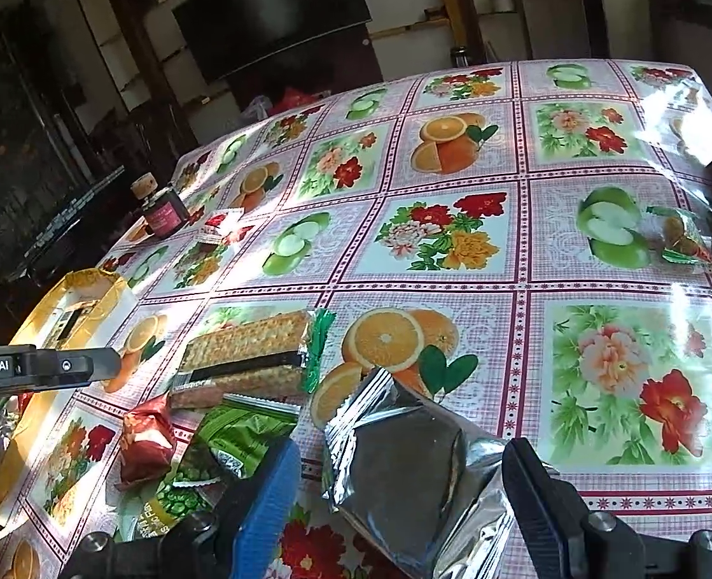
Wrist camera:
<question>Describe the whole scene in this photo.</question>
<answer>A gripper reaches over a table covered with a cloth printed with fruit and flowers. Packaged snacks, including a pack of crackers and a shiny silver packet, lie near it, with a yellow bag to the left. A dark jar stands farther back, and a large dark screen is visible in the background.</answer>
<question>Quick one: depth of the small wrapped candy at (683,235)?</question>
<answer>16.9 centimeters.</answer>
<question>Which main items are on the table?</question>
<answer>Crackers, wrapped snacks, a silver packet, a dark jar, a yellow bag</answer>
<question>Give me the difference in range between the dark red wrapped snack at (146,439) and the green snack bag at (215,452), the first being farther.</question>
<answer>3.3 centimeters.</answer>
<question>What depth does the camera see the silver foil packet at (415,471) at?</question>
<answer>12.3 centimeters.</answer>
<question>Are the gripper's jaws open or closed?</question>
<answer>The gripper's jaws are open.</answer>
